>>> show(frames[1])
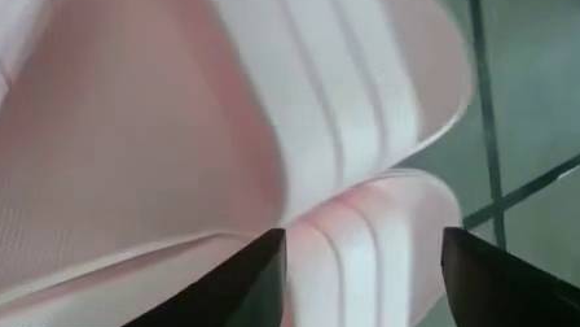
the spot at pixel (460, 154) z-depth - 1.7 m.
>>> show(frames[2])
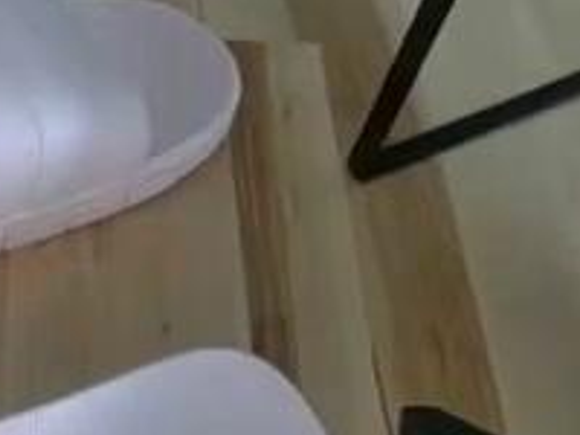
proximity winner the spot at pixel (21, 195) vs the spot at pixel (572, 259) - The spot at pixel (21, 195).
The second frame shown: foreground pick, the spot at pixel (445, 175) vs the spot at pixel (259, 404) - The spot at pixel (259, 404).
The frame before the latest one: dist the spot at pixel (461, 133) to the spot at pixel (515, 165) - 0.4 m.
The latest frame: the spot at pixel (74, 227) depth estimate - 0.3 m.
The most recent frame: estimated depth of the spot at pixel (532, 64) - 0.5 m.
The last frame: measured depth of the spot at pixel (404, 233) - 0.4 m.
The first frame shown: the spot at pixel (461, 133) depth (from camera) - 1.7 m.
